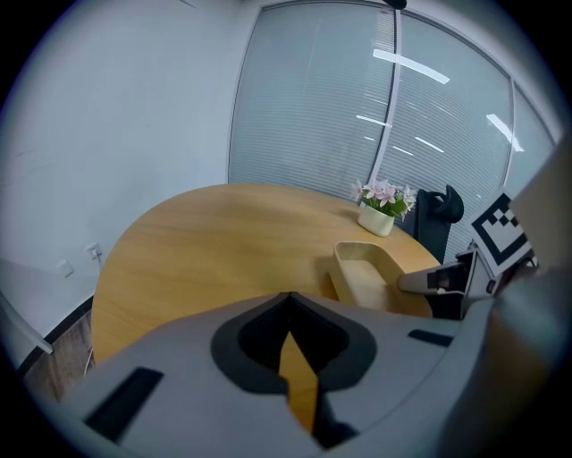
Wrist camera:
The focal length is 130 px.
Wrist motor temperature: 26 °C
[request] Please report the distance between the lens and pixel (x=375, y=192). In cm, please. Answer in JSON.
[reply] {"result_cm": 35.7}
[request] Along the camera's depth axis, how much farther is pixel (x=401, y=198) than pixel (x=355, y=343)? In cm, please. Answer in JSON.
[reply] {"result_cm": 27.4}
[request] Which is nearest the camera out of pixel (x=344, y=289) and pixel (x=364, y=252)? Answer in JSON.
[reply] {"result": "pixel (x=344, y=289)"}
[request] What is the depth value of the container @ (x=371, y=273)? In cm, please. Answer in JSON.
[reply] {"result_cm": 22.0}
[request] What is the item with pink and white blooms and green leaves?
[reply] A potted flower arrangement
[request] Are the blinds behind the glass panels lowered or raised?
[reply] Lowered
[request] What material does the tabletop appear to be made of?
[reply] Wood or wood laminate
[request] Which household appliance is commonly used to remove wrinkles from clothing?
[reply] An iron
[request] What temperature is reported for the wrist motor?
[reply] 26 °C
